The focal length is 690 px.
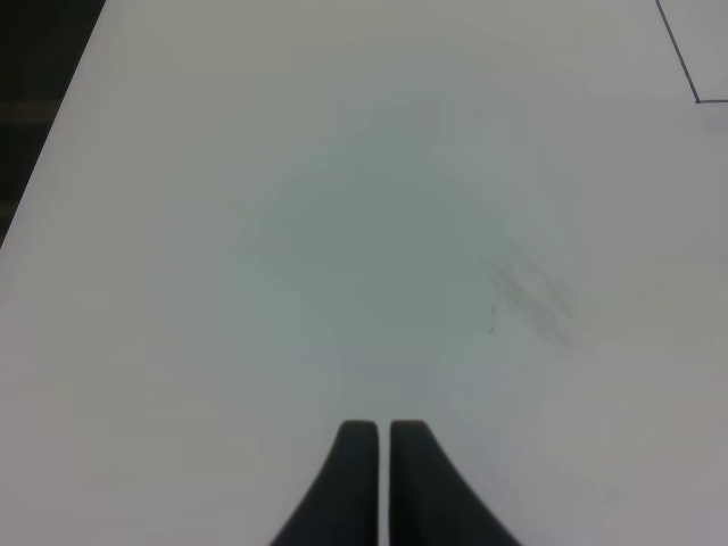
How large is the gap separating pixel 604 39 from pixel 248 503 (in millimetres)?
432

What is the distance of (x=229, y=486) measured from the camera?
1.168ft

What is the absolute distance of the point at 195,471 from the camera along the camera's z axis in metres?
0.36

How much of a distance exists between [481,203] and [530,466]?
0.18 m

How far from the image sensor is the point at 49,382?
0.40 metres

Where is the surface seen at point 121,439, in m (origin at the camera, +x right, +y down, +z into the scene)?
(-0.130, 0.091, 0.374)

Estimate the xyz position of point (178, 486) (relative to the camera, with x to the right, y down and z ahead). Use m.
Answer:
(-0.095, 0.111, 0.358)

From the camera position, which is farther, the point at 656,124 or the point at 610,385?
the point at 656,124

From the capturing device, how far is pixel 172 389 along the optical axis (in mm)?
390

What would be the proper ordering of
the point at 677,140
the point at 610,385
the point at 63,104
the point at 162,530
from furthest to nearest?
1. the point at 63,104
2. the point at 677,140
3. the point at 610,385
4. the point at 162,530

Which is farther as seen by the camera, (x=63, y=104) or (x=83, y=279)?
(x=63, y=104)

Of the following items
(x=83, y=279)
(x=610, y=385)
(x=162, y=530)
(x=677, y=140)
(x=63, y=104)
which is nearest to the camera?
(x=162, y=530)

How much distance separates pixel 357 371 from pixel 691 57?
35.8 cm

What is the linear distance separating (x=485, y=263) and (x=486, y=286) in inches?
0.66

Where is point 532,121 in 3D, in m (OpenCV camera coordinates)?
(0.121, -0.106, 0.497)

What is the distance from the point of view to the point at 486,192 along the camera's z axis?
1.514 feet

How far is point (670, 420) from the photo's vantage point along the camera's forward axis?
14.34 inches

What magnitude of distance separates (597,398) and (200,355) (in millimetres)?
222

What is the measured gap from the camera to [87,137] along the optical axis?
515 millimetres

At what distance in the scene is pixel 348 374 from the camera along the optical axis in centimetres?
39.0

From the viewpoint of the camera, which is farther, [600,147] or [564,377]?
[600,147]

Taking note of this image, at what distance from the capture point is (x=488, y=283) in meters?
0.42

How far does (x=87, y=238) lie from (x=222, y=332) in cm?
12.3
